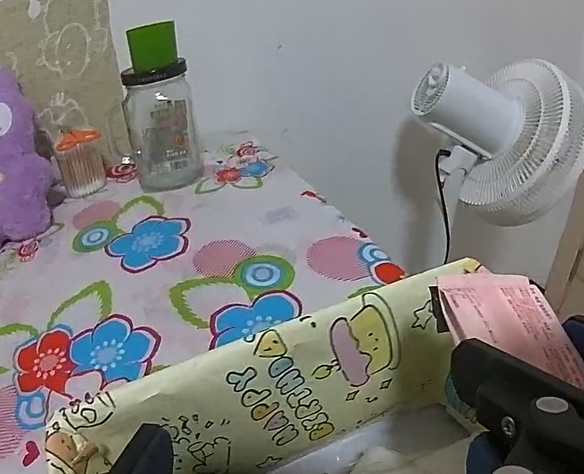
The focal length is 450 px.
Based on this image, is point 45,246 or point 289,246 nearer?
point 289,246

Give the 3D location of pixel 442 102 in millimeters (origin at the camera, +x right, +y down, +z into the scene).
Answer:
(203, -192, 584)

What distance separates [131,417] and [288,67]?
588 mm

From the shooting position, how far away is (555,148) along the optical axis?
21.09 inches

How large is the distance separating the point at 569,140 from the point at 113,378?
23.87 inches

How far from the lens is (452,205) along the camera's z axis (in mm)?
695

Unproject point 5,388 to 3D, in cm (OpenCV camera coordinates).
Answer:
(-21.2, 10.0, 26.8)

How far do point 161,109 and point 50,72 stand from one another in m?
0.195

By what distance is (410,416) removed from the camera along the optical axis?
0.220m

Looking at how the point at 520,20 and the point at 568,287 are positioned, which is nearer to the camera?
the point at 520,20

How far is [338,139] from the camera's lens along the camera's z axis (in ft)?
2.406

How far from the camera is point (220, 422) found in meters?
0.164

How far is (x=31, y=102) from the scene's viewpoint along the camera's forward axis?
499 mm

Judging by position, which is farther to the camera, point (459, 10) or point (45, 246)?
point (459, 10)

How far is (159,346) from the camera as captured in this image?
295mm

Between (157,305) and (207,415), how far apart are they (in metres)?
0.189

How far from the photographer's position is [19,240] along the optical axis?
0.438 metres

